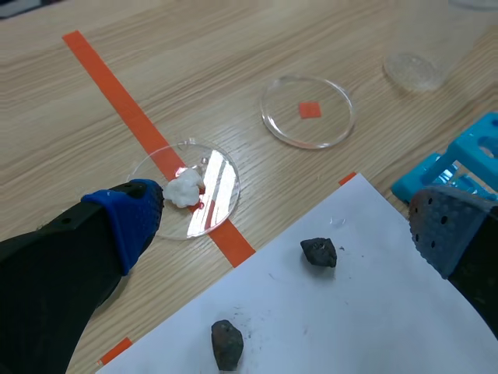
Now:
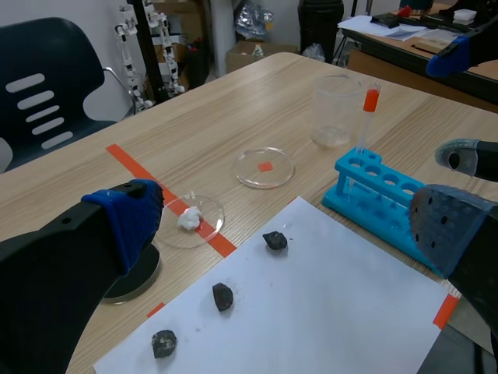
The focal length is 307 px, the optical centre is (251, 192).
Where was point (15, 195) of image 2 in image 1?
out of view
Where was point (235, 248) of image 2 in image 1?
[252, 251]
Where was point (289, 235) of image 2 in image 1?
[340, 242]
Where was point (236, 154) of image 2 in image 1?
[266, 80]
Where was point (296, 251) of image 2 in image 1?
[348, 270]
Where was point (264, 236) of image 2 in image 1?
[303, 244]
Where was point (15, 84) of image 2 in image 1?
out of view
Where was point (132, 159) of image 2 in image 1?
[103, 63]
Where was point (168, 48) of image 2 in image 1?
out of view
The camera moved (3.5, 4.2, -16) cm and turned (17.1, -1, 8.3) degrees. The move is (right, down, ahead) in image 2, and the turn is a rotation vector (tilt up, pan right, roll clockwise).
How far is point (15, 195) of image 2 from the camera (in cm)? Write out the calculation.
Same point in image 1: out of view, so can't triangulate
Depth by eye ~ 45.0 cm
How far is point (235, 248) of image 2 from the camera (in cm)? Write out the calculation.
Same point in image 1: (252, 251)
Lens distortion: small
Corrected for the turn = (252, 251) rotated by (-17.1, 1, -8.3) degrees = (274, 353)
Parallax in y = 353 - 248 = 105 px
Pixels from centre = 353 - 192 = 161 px
Depth = (focal length * move down - pixels from centre * move ahead) / parallax = (307 * 4.2 - 161 * (-16)) / 105 = (1289.4 - (-2576)) / 105 = 3865.4 / 105 = 36.8 cm
